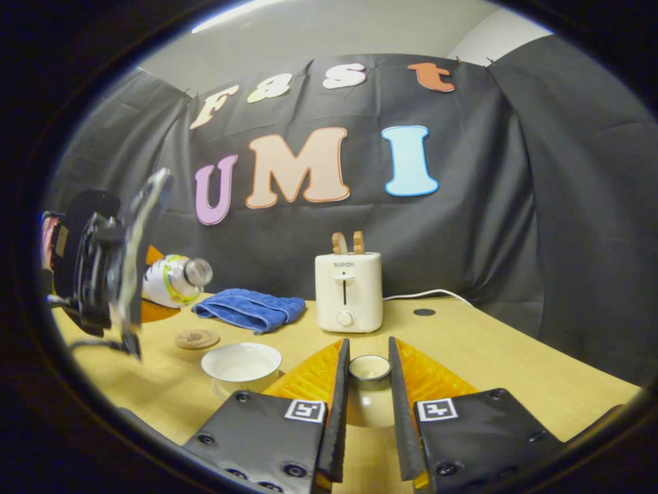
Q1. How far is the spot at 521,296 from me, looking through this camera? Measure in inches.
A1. 18.2 in.

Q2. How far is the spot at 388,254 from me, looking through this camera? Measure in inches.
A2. 25.4 in.

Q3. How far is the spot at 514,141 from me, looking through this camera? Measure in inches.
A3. 18.2 in.

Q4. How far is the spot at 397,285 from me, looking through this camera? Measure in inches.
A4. 25.4 in.

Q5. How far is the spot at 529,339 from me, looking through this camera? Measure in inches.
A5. 8.4 in.

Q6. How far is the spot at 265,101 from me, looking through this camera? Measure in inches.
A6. 31.1 in.

